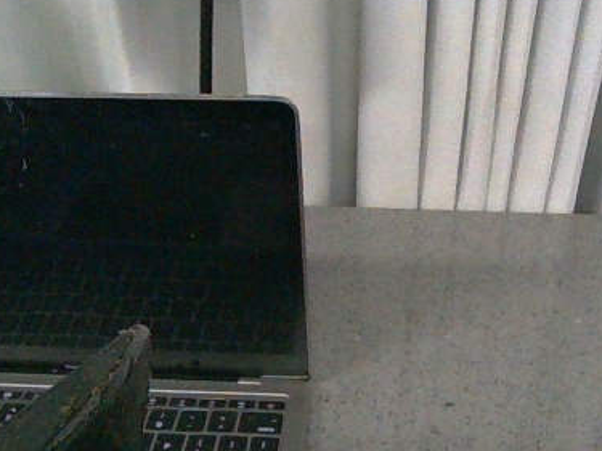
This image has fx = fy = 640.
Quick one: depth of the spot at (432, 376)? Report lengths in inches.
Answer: Somewhere near 17.4 in.
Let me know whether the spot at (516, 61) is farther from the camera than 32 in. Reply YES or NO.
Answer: NO
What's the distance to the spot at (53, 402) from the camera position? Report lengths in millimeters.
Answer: Approximately 81 mm.
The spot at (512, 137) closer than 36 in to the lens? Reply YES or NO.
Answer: YES
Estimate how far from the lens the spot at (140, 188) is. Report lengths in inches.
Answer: Around 13.4 in.
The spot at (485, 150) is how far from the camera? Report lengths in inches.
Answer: The depth is 22.8 in.
